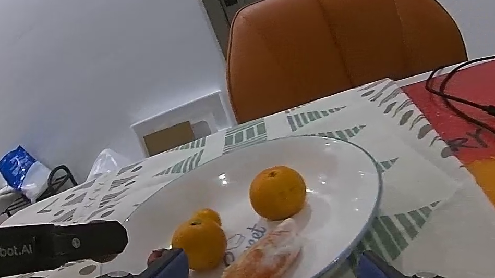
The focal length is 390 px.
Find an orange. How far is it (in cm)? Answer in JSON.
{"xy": [278, 189], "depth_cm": 28.4}
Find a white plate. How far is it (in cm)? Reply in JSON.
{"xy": [342, 177], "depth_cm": 28.3}
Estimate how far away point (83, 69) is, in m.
1.69
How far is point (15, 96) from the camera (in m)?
1.72
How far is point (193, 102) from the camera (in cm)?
174.9
